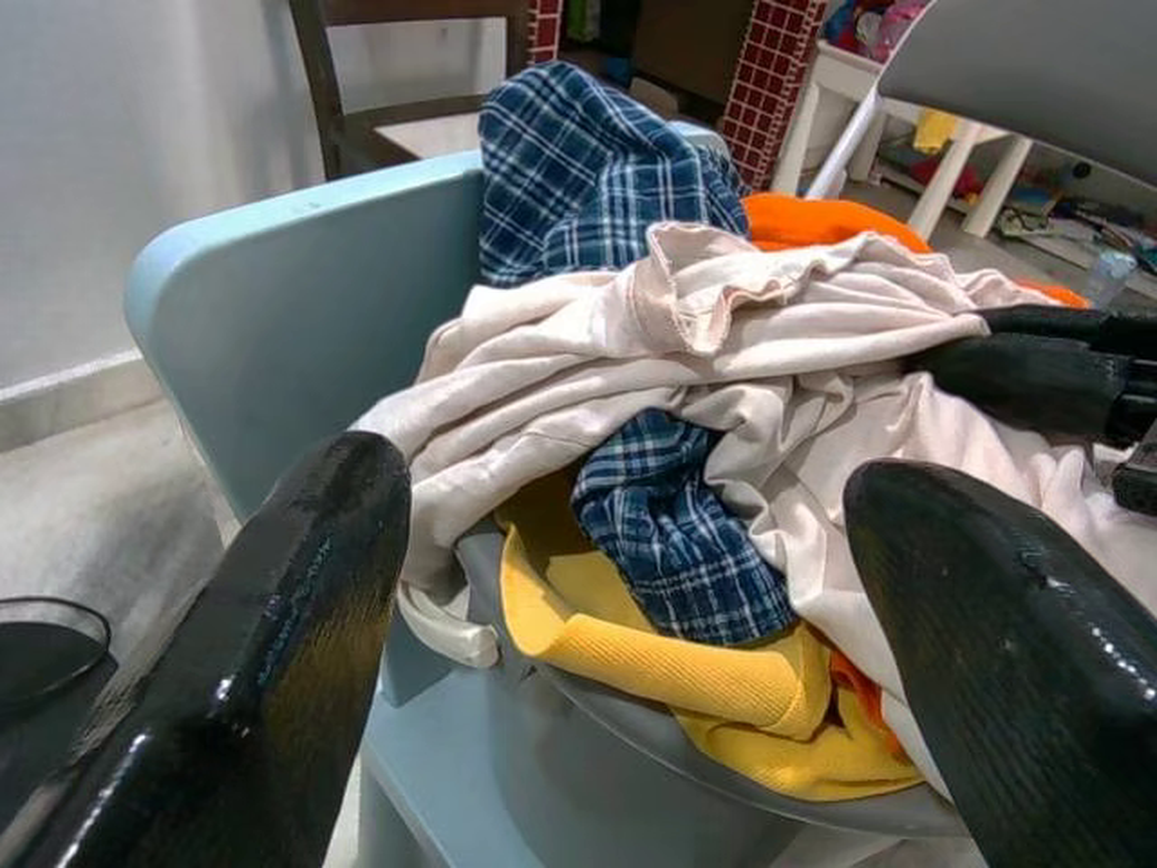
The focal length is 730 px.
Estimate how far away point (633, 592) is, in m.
0.238
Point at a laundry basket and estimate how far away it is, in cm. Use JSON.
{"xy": [282, 311], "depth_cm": 31.5}
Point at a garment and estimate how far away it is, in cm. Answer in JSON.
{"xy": [752, 704], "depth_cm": 21.0}
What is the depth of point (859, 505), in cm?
10.1
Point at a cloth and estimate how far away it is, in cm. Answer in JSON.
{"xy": [644, 501], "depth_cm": 23.6}
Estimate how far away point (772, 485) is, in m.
0.252
